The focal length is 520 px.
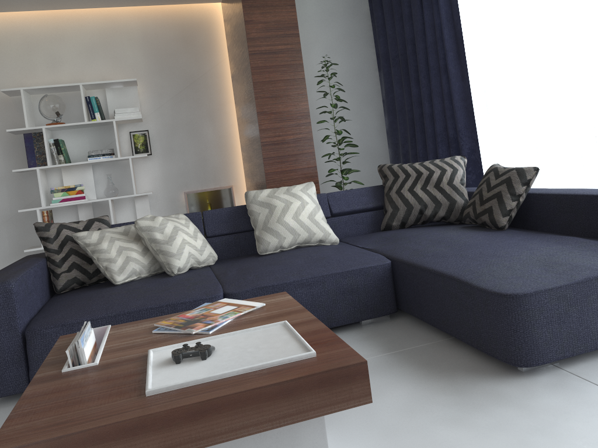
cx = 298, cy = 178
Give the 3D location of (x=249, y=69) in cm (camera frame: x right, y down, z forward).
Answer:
(-42, -91, 431)

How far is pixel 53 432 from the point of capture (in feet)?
3.43

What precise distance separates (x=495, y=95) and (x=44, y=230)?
3244 mm

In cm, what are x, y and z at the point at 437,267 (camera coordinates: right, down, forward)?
(59, 38, 220)

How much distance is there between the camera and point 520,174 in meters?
2.77

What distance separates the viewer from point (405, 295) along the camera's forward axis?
8.12 ft

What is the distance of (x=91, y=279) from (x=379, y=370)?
1.66m

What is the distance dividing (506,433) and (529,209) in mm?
1610

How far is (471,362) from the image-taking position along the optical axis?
6.30 ft

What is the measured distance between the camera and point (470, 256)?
2.24 metres

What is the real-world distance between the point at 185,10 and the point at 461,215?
11.7 ft

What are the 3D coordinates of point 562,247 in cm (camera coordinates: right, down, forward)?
(112, 30, 219)

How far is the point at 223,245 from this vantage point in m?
3.17

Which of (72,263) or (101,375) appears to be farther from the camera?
(72,263)

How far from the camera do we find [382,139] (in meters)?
5.68

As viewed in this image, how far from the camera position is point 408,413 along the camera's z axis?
1606 millimetres

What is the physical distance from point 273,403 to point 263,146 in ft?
10.6

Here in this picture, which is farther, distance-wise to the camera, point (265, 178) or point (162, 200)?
point (162, 200)

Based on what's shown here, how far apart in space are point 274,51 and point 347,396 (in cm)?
350

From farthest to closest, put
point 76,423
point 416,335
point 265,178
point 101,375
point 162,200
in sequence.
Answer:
point 162,200 → point 265,178 → point 416,335 → point 101,375 → point 76,423

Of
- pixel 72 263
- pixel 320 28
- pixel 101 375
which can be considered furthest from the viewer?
pixel 320 28

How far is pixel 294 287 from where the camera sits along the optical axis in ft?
7.78

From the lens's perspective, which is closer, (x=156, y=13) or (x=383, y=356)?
(x=383, y=356)
